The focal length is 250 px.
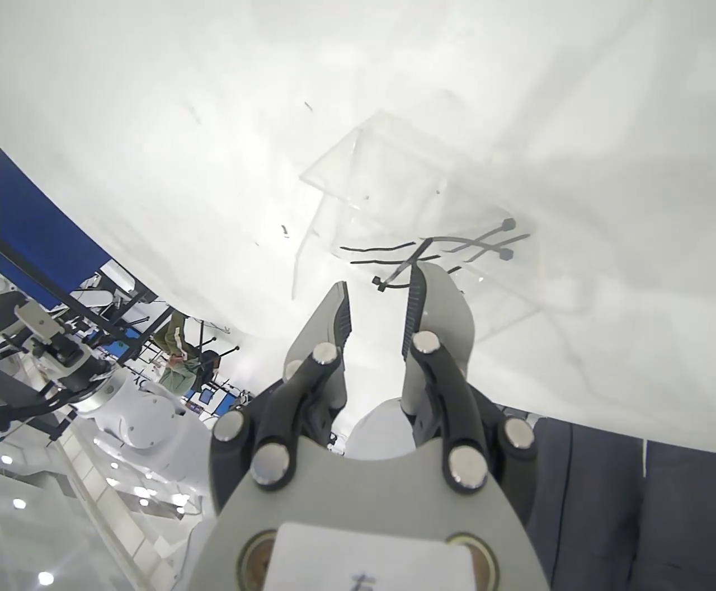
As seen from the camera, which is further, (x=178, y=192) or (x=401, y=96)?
(x=178, y=192)

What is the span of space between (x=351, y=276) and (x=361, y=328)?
0.07m

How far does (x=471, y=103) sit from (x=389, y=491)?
11.6 cm

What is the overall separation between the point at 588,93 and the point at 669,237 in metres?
0.06

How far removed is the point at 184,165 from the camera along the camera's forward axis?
173mm

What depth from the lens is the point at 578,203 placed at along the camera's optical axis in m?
0.10

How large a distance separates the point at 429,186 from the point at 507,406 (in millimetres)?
215

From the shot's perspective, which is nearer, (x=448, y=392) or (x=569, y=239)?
(x=448, y=392)

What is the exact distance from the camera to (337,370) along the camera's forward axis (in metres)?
0.08

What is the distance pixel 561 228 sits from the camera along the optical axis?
10.5 centimetres

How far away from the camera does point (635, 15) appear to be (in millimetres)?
62

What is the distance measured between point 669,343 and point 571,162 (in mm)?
108

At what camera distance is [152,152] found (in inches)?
6.93

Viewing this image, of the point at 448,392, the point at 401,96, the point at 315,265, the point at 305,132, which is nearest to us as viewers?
the point at 448,392

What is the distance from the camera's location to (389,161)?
0.11 m

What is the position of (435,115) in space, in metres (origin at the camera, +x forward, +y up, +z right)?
(0.095, 0.061, 0.021)

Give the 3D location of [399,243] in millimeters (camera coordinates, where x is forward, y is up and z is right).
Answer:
(145, 19, 12)

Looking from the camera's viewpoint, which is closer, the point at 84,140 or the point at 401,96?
the point at 401,96

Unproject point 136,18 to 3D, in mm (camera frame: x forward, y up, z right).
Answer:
(113, 118, -111)

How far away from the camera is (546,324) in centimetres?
14.3

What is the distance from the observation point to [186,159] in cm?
16.7

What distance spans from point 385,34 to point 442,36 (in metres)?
0.02

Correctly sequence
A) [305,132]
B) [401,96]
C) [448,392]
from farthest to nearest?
[305,132]
[401,96]
[448,392]
